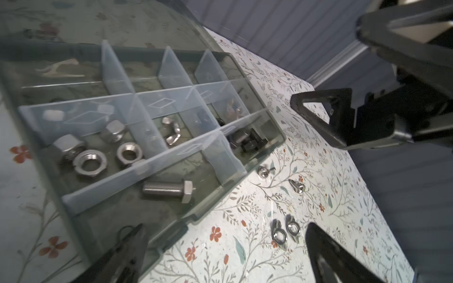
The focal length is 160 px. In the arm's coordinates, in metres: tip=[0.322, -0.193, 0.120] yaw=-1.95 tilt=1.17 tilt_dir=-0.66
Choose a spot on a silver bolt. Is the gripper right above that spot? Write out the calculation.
Silver bolt: pixel (180, 190)
Spot straight below the gripper: (172, 244)
Offset right in the picture ≈ -0.009 m, ignoring height (the point only appears right of the landing spot because of the viewpoint)
Offset up in the picture ≈ 0.046 m
Picture right, in the arm's axes = (cos(yaw), sin(yaw)) = (cos(-1.95), sin(-1.95)) = (-0.370, -0.929)
Picture up, in the arm's axes = (-sin(yaw), cos(yaw)) = (0.929, -0.370)
Move = offset right · picture right + offset up · picture up = -0.009 · (-0.370, -0.929) + 0.046 · (0.929, -0.370) = (0.046, -0.009) m
Goal = tip + move = (0.322, -0.193) + (0.046, -0.009) = (0.368, -0.202) m
Length of the move = √(0.046² + (-0.009)²) = 0.047 m
Lined up (within 0.02 m)? 0.047 ≥ 0.02, so no
